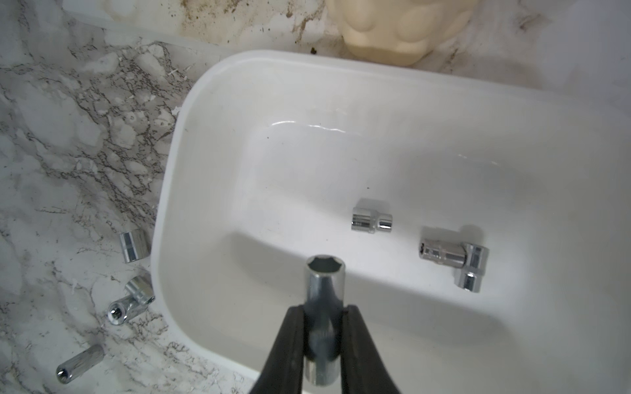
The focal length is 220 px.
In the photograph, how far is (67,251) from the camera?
0.731ft

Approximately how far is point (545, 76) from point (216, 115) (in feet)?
0.705

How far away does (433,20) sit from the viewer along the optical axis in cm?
11.1

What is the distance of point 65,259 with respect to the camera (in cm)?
22.3

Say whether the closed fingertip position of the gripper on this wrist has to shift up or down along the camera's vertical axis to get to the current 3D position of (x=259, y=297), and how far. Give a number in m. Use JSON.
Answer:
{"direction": "down", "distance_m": 0.025}

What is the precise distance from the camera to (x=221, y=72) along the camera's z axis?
12.5cm

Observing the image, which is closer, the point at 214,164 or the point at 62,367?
the point at 214,164

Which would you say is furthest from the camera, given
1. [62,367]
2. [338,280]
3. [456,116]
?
[62,367]

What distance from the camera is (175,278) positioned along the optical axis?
0.136m

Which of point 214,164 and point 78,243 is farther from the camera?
point 78,243

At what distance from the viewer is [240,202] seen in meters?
0.190

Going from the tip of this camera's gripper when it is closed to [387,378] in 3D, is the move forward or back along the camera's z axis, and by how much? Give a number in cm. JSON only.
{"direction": "back", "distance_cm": 3.5}

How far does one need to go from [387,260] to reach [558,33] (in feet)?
0.586

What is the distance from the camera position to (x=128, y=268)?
212 mm

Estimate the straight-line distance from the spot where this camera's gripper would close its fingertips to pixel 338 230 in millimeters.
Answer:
86

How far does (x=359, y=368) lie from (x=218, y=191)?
0.145 meters

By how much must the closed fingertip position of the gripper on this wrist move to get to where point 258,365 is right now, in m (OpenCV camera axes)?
(-0.033, 0.037, 0.028)

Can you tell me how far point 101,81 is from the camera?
0.710ft

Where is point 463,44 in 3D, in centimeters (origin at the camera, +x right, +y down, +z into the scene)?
(10.1, -9.6, 15.1)

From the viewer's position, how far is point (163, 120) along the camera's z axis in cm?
20.5

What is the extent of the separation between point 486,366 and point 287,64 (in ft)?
0.737

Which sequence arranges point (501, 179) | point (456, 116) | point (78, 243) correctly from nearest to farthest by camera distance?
point (456, 116)
point (501, 179)
point (78, 243)

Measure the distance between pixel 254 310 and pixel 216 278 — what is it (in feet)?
0.119

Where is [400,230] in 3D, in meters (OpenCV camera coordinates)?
(0.064, 0.025, 0.168)

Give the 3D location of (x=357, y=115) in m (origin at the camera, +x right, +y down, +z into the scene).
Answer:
(0.028, -0.051, 0.152)

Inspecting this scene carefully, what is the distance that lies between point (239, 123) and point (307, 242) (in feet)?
0.330

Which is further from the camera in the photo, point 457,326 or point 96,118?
point 96,118
